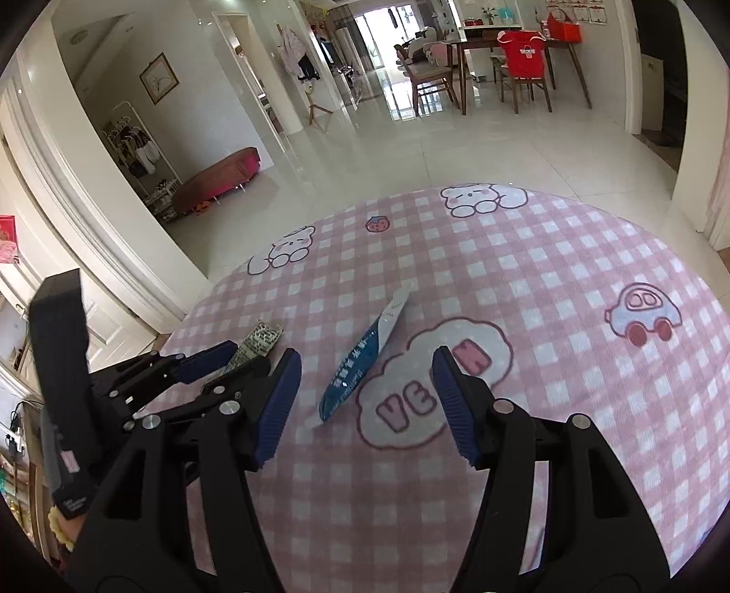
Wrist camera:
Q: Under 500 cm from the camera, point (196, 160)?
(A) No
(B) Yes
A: (B)
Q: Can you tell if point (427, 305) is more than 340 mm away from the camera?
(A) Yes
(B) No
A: (B)
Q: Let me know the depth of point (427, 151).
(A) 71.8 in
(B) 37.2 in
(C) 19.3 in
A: (A)
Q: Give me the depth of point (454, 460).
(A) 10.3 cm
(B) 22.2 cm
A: (A)
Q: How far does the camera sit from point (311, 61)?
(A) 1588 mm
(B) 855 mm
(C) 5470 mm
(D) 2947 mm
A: (D)
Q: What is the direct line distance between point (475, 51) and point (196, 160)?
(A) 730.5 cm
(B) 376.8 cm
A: (B)
